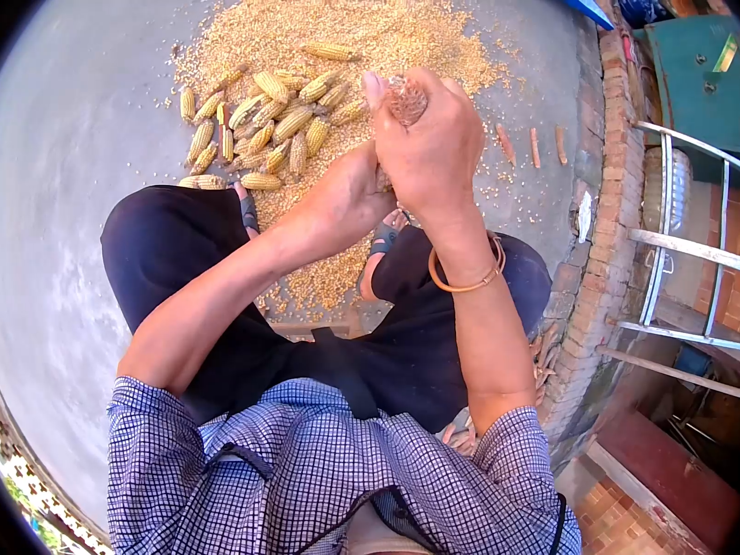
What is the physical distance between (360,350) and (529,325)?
23.5cm

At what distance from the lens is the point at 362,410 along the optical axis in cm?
33.5

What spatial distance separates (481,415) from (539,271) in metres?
0.180

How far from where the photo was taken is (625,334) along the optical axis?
2.993ft

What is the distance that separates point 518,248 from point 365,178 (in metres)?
0.206

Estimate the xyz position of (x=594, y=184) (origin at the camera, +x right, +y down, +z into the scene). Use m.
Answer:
(0.898, -0.375, 0.837)

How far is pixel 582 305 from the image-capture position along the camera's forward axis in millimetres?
908

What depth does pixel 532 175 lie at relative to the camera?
0.764 m

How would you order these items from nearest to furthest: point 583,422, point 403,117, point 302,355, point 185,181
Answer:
1. point 403,117
2. point 302,355
3. point 185,181
4. point 583,422

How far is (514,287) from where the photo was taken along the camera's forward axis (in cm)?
29.3

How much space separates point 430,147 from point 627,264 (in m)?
1.197

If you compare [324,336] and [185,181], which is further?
[185,181]

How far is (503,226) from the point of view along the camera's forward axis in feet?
2.630

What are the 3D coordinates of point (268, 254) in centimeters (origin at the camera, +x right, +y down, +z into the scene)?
(-7.5, -1.6, 20.0)

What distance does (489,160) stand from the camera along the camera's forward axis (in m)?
0.729

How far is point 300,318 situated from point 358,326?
0.601 ft

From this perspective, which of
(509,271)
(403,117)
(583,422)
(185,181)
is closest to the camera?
(403,117)

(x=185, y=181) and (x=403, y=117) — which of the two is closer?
(x=403, y=117)

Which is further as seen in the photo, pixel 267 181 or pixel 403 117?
pixel 267 181

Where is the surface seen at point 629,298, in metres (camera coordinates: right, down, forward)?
(1.151, 0.098, 0.869)

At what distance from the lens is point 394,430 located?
0.269 m

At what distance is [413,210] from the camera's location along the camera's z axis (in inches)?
8.06

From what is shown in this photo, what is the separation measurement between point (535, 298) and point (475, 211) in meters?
0.155
